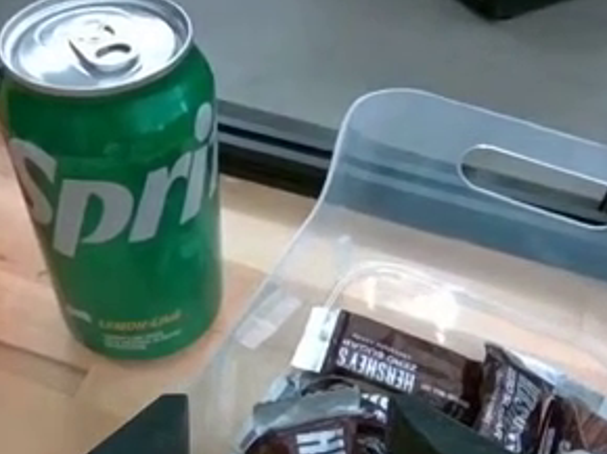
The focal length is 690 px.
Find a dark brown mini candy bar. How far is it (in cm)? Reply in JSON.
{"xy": [352, 346], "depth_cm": 25.1}
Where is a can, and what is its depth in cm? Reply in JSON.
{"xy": [105, 99], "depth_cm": 17.8}
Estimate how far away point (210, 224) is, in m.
0.233
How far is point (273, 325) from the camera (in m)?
0.273
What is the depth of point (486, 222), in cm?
28.8
